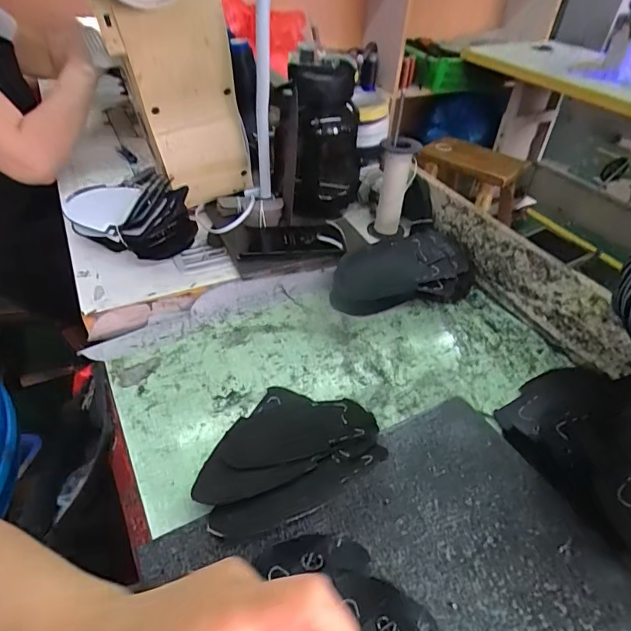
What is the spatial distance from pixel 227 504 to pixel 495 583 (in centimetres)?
22.0

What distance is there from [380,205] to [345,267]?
0.443ft

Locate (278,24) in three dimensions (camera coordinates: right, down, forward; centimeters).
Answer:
(-10.0, -78.6, 121.8)

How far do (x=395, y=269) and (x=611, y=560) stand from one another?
376 mm

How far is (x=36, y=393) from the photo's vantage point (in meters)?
1.145

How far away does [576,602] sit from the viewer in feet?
1.116

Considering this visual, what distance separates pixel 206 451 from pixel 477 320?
39.0 cm

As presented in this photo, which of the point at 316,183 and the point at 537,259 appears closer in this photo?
the point at 537,259

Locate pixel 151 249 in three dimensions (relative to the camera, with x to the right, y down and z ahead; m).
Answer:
(-0.226, -0.091, 0.623)

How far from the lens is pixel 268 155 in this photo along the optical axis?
2.227 feet

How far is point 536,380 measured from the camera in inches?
20.63

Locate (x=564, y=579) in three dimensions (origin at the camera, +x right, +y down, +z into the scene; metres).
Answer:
(0.195, 0.206, 0.352)

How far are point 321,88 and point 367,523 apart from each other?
0.529m

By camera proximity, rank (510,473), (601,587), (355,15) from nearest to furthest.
(601,587) → (510,473) → (355,15)

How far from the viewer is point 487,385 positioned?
1.751 ft

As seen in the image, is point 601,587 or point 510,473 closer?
point 601,587

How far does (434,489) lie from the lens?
40.4cm

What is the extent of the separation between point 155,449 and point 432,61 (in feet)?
5.267

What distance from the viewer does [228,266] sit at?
2.083ft

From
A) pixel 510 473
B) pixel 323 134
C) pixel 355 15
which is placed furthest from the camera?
pixel 355 15

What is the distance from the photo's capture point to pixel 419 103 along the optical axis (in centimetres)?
173.2

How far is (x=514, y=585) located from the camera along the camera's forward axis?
348 millimetres

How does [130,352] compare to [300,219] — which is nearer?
[130,352]
